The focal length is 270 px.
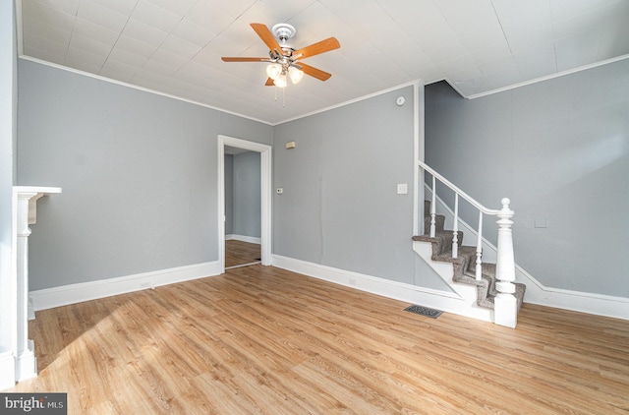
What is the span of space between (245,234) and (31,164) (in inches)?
208

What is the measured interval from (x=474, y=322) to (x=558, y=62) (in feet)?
9.33

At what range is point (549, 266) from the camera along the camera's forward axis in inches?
126

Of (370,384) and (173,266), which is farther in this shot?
(173,266)

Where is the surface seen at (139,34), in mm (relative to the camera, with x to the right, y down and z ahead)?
(-1569, -1543, 2400)

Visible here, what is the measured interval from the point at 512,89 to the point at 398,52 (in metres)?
1.85

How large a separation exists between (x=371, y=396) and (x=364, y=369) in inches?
10.9

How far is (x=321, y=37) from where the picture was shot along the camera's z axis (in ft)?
7.84

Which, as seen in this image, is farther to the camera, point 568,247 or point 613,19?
point 568,247

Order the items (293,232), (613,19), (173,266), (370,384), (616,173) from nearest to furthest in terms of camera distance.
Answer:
(370,384) → (613,19) → (616,173) → (173,266) → (293,232)

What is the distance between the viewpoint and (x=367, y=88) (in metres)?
3.45

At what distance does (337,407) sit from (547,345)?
197 cm

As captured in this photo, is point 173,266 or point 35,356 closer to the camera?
point 35,356

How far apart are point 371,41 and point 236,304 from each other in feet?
10.2

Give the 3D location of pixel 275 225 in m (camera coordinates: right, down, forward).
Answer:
(-0.73, 0.34, 5.04)

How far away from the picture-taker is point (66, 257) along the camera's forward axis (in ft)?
9.91

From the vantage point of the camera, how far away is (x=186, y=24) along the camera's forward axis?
2.24 metres

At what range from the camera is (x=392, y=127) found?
3457 millimetres

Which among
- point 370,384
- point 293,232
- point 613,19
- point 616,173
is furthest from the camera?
point 293,232

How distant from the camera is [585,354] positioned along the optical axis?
2.14 metres

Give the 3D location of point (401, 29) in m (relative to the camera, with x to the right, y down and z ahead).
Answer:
(0.74, -1.52, 2.29)

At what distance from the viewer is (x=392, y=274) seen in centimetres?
346

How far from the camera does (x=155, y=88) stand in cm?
354
